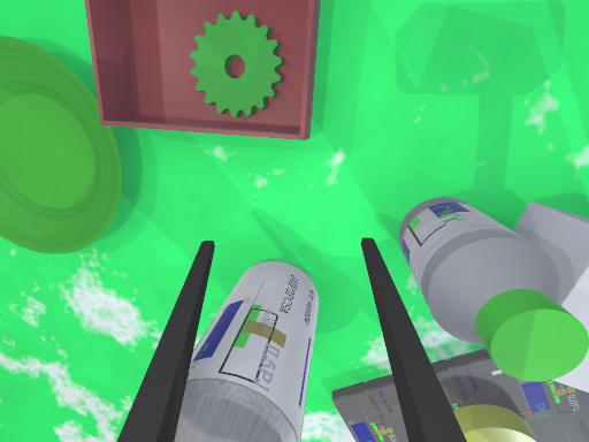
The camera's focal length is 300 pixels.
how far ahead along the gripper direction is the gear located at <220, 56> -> 8.3 cm
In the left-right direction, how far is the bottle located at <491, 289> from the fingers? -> right 7.9 cm
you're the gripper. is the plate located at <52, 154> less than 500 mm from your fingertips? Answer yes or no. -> yes
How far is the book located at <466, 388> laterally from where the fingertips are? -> right 13.5 cm
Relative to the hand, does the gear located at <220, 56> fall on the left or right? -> left
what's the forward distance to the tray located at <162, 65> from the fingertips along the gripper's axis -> 9.6 cm
